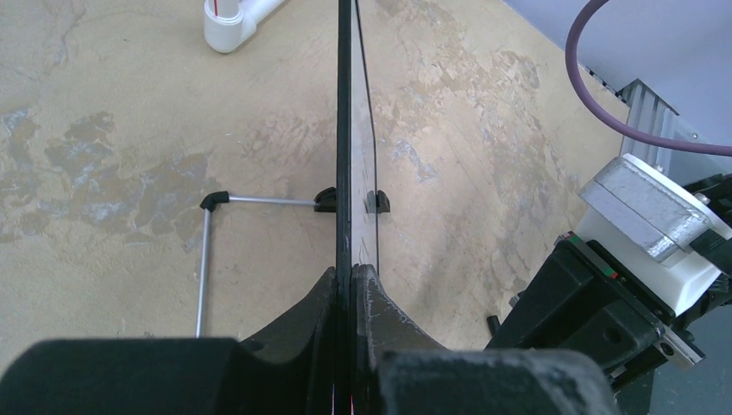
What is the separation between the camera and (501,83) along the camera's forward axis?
0.504 metres

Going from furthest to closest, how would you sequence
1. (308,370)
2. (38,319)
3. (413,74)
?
1. (413,74)
2. (38,319)
3. (308,370)

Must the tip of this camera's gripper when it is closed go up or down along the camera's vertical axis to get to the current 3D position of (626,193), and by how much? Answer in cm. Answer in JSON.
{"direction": "up", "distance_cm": 3.1}

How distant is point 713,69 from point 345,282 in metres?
0.719

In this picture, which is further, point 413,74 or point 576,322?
point 413,74

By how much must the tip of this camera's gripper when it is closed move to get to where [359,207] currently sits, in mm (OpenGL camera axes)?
(3, 25, -11)

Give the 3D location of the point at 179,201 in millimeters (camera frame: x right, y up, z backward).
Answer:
(-164, 8, -315)

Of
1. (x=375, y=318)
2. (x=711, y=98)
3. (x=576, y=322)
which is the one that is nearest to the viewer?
(x=375, y=318)

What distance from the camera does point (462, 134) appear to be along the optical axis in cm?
45.0

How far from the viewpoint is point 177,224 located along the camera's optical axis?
12.15 inches

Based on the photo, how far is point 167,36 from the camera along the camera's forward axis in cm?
35.8

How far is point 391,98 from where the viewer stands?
42.9 cm

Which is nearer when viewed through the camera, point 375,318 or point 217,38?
point 375,318

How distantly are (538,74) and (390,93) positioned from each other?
0.254m

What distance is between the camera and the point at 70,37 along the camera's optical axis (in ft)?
1.071

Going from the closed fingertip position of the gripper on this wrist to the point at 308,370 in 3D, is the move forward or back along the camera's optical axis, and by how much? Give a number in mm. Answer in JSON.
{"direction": "back", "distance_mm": 89}

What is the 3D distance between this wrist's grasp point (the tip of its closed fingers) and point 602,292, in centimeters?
12.3

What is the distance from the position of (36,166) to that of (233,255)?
0.538 feet

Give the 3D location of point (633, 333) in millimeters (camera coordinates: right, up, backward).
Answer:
(113, -53, -159)

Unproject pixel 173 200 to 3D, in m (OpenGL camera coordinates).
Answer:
(-0.168, 0.009, -0.314)

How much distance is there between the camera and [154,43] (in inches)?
13.82

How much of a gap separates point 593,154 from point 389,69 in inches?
12.55

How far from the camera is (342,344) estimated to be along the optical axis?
0.106m

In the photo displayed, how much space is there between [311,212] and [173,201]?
0.118 m

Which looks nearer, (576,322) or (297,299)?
(576,322)

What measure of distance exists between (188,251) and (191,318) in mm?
54

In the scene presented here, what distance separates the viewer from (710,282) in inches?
6.11
